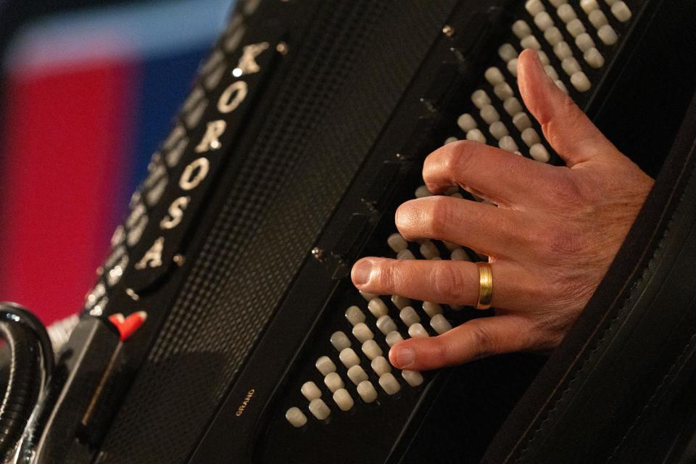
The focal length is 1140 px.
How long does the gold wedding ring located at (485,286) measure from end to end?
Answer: ~2.1 centimetres.
